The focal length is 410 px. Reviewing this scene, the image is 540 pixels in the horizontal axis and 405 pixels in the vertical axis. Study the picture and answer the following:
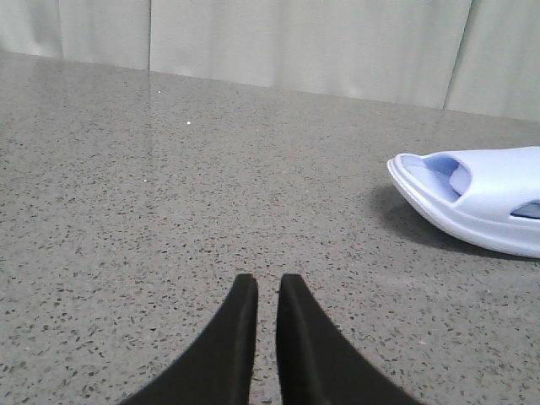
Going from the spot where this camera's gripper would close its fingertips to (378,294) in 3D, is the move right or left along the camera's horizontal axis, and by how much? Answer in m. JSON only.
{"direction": "right", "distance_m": 0.061}

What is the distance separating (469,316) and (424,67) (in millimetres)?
464

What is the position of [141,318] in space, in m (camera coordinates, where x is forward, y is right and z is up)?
(0.198, -0.061, -0.063)

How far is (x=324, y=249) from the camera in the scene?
0.267 m

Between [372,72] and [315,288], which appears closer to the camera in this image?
[315,288]

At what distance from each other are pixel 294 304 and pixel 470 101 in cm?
62.9

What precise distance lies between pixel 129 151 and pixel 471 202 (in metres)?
0.268

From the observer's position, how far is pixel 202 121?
1.471 feet

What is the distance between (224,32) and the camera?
0.579 m

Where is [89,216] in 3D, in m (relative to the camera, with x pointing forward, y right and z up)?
(0.267, -0.116, -0.019)

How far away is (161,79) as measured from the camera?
57.0 centimetres

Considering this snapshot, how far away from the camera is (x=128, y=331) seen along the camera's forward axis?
0.626ft

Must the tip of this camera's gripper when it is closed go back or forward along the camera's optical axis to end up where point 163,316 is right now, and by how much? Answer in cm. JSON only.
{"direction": "forward", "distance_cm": 8.5}

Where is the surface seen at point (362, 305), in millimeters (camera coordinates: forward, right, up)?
(226, 50, -65)

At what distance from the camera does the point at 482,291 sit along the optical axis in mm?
250

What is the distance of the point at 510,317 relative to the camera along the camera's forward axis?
23.3 centimetres

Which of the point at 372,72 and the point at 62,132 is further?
the point at 372,72

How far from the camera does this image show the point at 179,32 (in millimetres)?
577

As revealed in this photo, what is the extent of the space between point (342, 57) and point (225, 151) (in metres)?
0.302

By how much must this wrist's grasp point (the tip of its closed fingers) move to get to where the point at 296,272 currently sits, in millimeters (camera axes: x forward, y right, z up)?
(127, 16, -18)

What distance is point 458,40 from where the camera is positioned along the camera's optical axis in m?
0.591

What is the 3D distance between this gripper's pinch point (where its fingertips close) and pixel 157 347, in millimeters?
93

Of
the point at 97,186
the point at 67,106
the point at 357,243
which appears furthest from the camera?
the point at 67,106

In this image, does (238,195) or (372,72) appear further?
(372,72)

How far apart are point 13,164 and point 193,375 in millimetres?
309

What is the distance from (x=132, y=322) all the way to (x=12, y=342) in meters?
0.049

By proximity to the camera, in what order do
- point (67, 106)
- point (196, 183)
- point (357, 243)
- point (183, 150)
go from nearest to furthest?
point (357, 243) → point (196, 183) → point (183, 150) → point (67, 106)
